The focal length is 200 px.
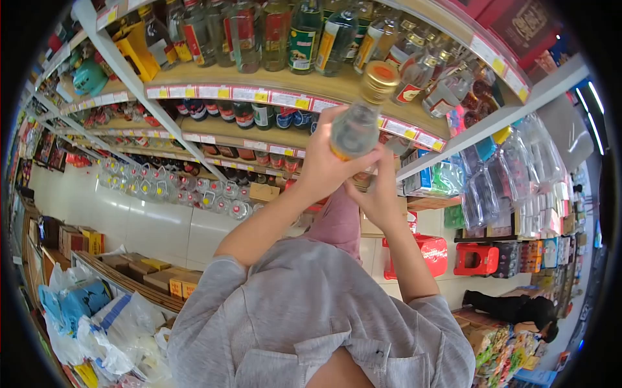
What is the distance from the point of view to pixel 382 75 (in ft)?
0.434

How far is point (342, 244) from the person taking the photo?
2.288ft

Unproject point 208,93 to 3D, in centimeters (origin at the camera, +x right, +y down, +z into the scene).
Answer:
(-24.4, -25.5, 39.1)

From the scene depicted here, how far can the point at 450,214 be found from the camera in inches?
68.01

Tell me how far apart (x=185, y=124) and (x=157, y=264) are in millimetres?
1259

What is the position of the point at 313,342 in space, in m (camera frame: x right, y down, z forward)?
(0.004, 0.164, 0.184)

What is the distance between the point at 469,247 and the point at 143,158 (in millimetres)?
3314

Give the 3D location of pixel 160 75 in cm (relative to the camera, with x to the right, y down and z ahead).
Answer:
(-42.0, -34.9, 36.3)

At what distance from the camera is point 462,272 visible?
5.397ft

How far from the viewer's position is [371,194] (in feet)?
1.106

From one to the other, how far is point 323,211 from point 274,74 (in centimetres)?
63.2

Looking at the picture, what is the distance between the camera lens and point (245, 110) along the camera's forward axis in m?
0.571

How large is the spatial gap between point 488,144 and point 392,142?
0.333 meters

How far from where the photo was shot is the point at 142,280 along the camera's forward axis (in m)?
0.891

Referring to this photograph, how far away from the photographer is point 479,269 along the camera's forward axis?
1.442 metres

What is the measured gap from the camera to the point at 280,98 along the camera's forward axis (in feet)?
1.330

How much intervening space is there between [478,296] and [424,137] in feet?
9.607
